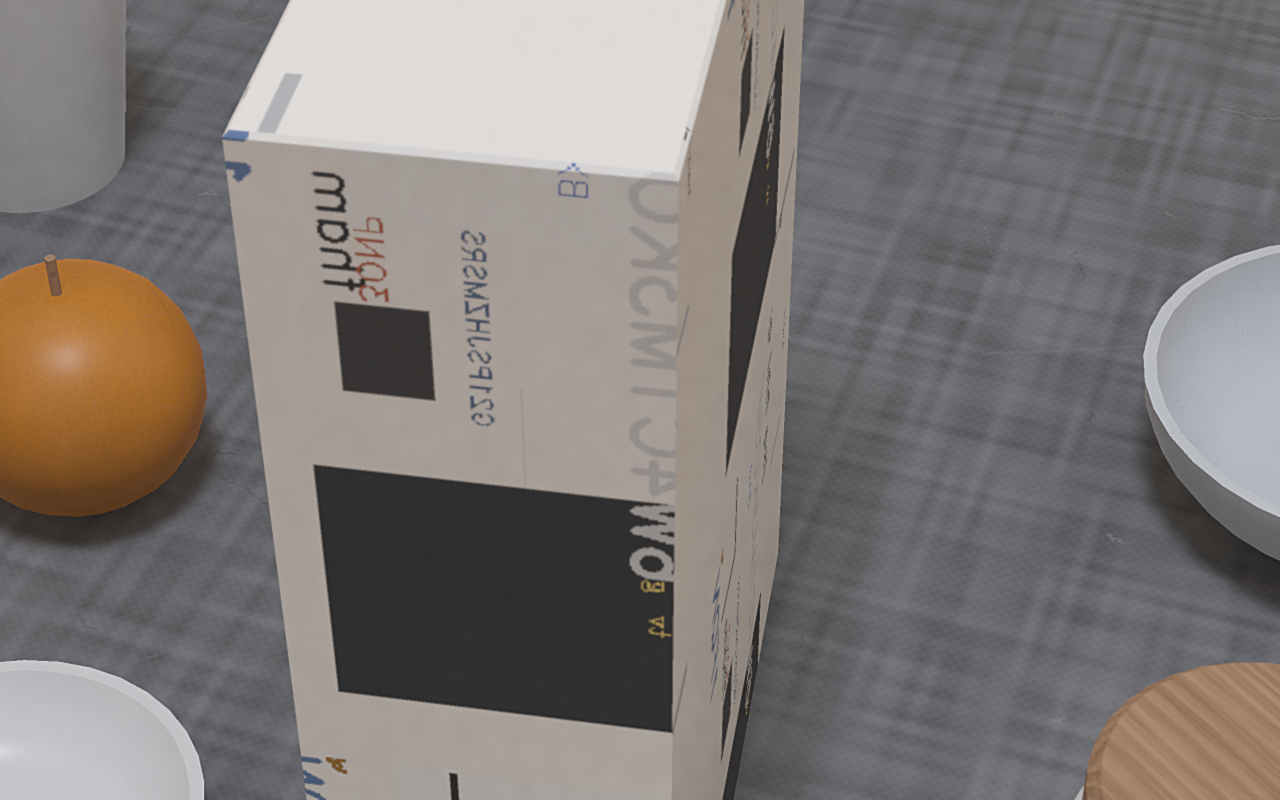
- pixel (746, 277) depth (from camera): 453 millimeters.
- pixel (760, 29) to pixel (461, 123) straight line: 95 millimeters.
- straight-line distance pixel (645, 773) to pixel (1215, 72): 417 millimeters.
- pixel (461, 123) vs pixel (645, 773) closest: Pixel (461, 123).
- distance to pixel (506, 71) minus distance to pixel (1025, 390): -299 millimeters.
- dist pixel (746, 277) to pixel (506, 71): 104 millimeters.
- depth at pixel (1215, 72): 766 millimeters.
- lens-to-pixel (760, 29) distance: 429 millimeters.
